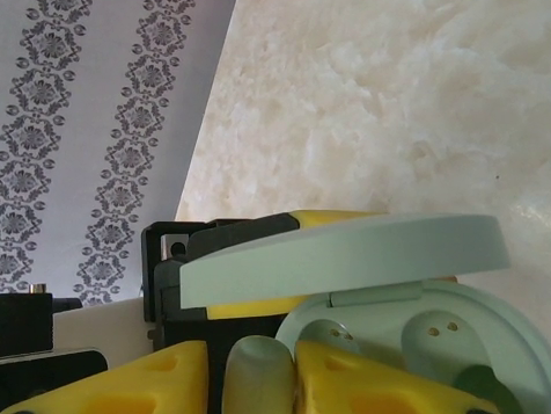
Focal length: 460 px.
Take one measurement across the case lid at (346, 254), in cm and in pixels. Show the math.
Actual span ≈ 5.3 cm
Opposite edges: (180, 276), (501, 235)
Span in pixels = √((501 - 180)² + (276 - 235)²) = 324 px
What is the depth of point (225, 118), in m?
0.584
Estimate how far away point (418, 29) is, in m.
0.349
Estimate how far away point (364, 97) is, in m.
0.386
